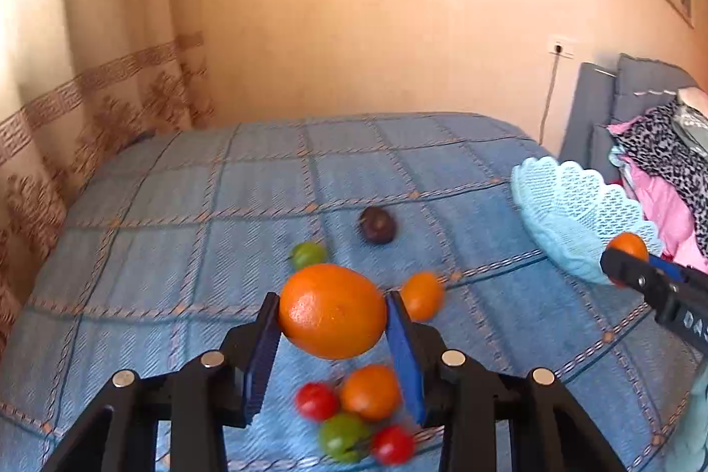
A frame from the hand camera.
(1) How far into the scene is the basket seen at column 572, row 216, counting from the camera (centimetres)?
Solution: 32.1 cm.
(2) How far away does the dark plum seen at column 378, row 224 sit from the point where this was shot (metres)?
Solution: I'd say 0.303 m.
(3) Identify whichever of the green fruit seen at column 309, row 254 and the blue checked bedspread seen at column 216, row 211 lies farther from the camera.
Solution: The blue checked bedspread, I'd say.
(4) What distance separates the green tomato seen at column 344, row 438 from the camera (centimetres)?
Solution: Approximately 14.6 cm.
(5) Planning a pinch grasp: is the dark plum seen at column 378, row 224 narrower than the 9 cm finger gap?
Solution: Yes.
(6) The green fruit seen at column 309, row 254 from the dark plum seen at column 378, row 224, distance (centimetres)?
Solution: That's roughly 7.6 cm.
